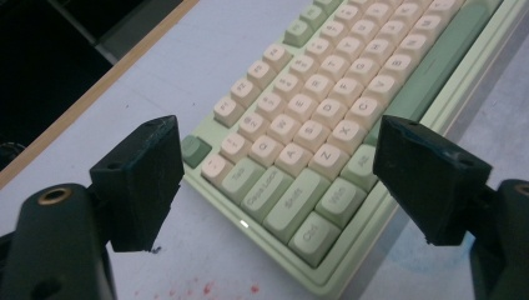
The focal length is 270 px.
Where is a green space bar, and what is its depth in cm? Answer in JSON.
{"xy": [408, 106], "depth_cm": 15.0}
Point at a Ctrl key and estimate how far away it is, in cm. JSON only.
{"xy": [316, 234], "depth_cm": 13.1}
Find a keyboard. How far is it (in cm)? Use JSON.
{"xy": [369, 59], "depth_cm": 18.0}
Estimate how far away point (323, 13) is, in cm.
21.4
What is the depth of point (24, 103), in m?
1.344
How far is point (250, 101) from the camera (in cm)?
19.6
